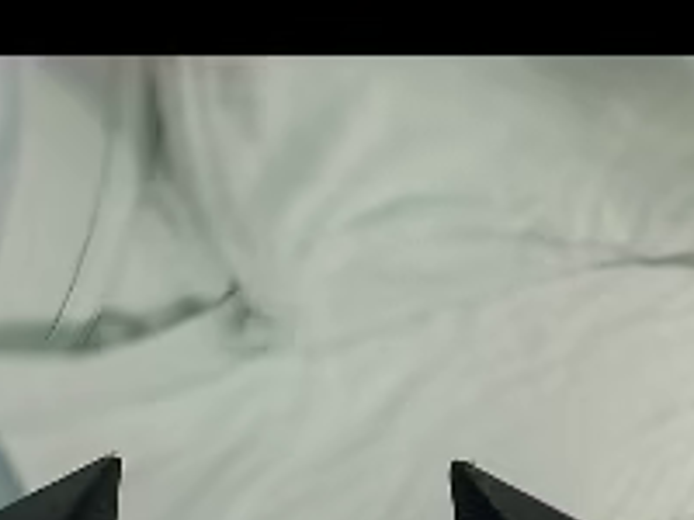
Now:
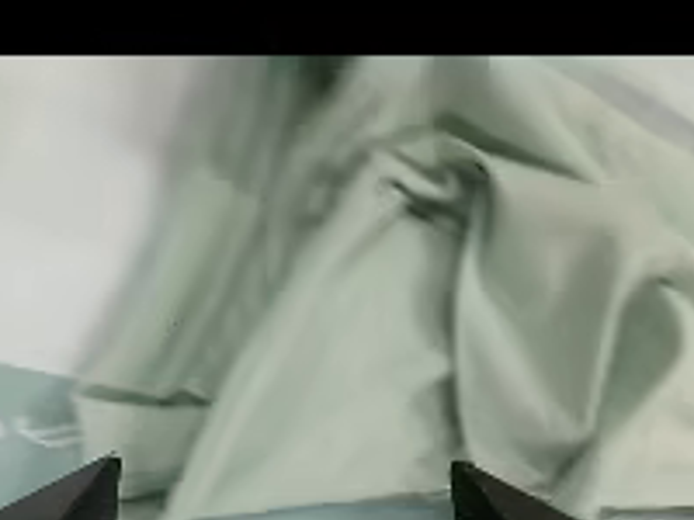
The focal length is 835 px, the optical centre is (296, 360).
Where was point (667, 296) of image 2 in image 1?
out of view
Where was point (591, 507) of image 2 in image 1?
[669, 337]
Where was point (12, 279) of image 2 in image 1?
out of view
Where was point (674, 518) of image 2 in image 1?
out of view
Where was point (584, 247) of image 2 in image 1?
out of view
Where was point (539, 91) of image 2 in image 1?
out of view
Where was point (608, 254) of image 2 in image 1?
out of view
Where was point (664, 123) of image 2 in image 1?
out of view
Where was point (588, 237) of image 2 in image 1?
out of view
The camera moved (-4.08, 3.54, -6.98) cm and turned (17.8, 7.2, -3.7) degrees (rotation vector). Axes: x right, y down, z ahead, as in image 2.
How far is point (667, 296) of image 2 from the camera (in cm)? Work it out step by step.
Same point in image 1: out of view, so can't triangulate
Estimated depth: about 40.7 cm
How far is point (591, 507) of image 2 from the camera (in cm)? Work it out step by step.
Same point in image 1: (669, 337)
Lens distortion: small
With the camera's turn undone = (669, 337) rotated by (-17.8, -7.2, 3.7) degrees = (554, 619)
Disparity in y = 619 - 507 = 112 px
Pixels from centre = 619 - 360 = 259 px
Depth = (focal length * move down - pixels from centre * move ahead) / disparity = (835 * 3.54 - 259 * (-6.98)) / 112 = (2955.9 - (-1807.82)) / 112 = 4763.72 / 112 = 42.5 cm
